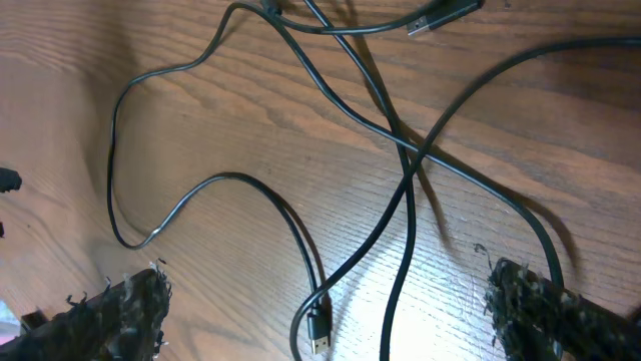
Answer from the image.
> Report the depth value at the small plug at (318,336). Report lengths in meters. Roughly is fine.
The small plug at (318,336) sits about 0.23 m away.
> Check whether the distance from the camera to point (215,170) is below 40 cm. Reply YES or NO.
YES.
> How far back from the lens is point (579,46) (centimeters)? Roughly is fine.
16 cm or so.
